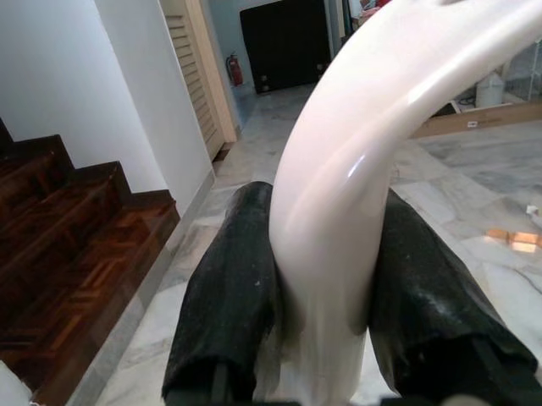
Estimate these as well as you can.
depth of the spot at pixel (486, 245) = 1113 mm
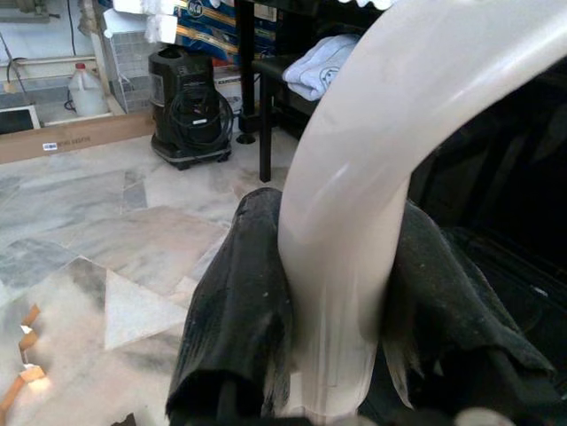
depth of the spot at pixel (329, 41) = 934 mm
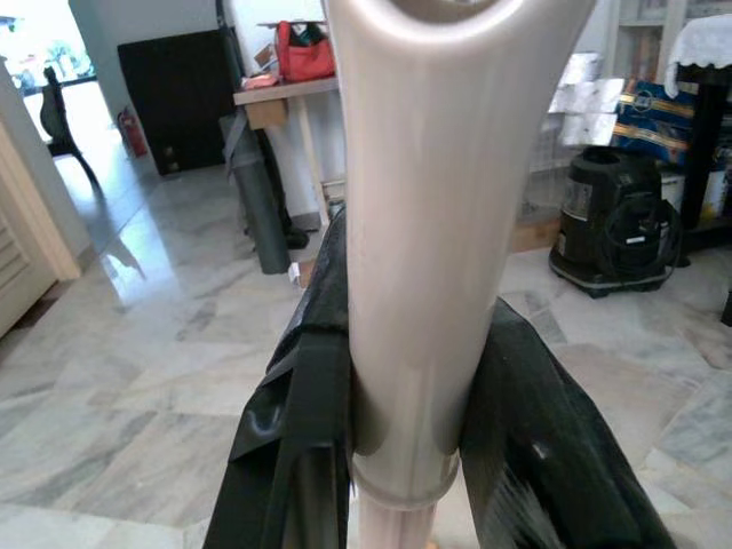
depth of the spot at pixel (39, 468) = 1114 mm
